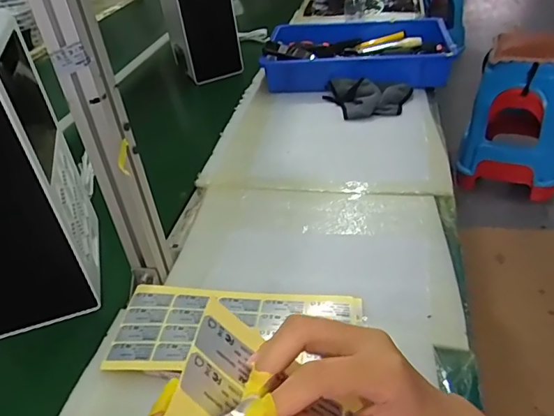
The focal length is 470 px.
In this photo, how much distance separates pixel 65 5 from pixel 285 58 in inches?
27.27

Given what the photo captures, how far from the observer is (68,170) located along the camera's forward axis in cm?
66.0

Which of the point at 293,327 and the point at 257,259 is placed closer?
the point at 293,327

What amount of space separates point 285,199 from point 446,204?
0.832 feet

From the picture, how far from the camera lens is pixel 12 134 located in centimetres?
47.9

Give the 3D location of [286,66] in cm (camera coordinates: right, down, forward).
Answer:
(2.2, -32.5, 108.1)

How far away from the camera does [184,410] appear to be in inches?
8.86

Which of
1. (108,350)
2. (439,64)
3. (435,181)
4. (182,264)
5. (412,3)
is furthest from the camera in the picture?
(412,3)

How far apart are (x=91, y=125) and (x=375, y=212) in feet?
1.368

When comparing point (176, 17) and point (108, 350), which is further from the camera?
point (176, 17)

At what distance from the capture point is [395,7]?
5.577 ft

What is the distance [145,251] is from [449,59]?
30.71 inches

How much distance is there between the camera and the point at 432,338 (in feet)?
1.748

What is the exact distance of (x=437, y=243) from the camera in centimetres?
65.8

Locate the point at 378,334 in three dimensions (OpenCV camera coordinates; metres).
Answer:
(0.056, 0.069, 0.258)

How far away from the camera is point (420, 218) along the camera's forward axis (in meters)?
0.696

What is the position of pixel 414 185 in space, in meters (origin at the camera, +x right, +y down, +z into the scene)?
(0.230, -0.038, 0.786)

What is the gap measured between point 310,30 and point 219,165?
76.6 centimetres

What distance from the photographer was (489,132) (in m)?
1.848

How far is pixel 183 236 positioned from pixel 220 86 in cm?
65.1

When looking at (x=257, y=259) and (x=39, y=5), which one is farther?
(x=257, y=259)

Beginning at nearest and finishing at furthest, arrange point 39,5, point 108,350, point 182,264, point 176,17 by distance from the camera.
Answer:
1. point 39,5
2. point 108,350
3. point 182,264
4. point 176,17

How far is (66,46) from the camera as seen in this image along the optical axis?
0.457 metres
